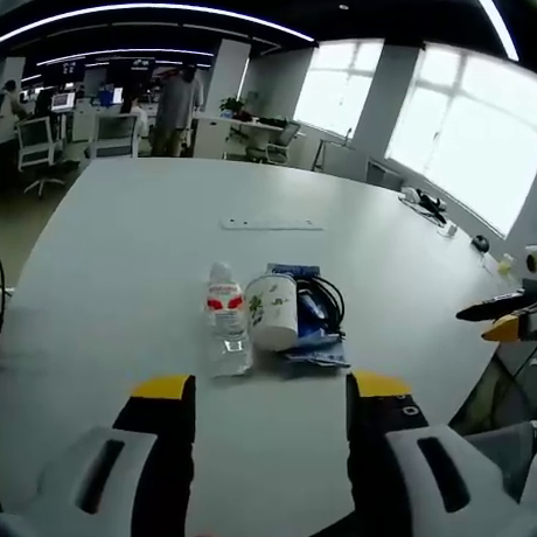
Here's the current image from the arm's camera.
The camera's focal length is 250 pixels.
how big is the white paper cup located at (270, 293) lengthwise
Somewhere around 96 mm.
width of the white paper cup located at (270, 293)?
My estimate is 56 mm.
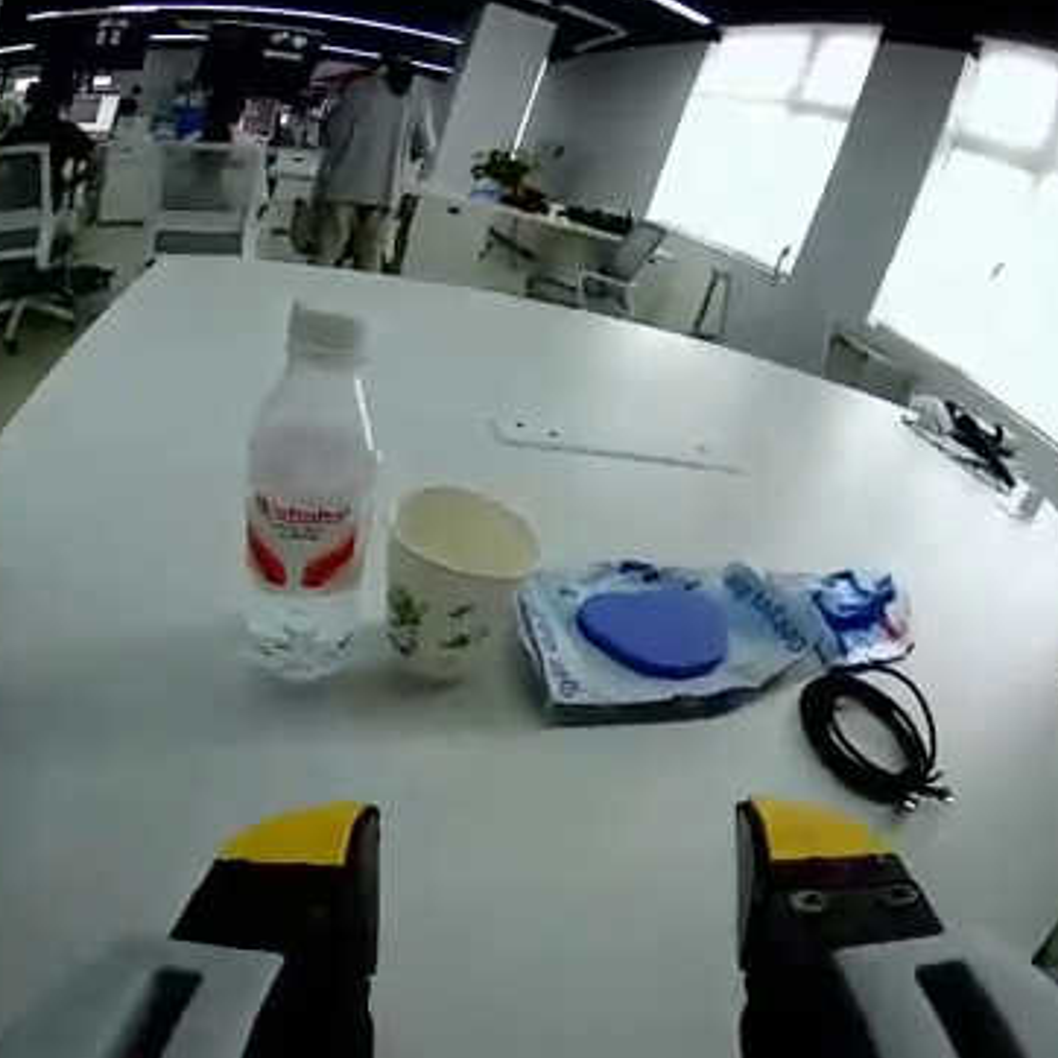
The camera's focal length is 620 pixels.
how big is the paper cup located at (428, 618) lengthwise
Somewhere around 93 mm.
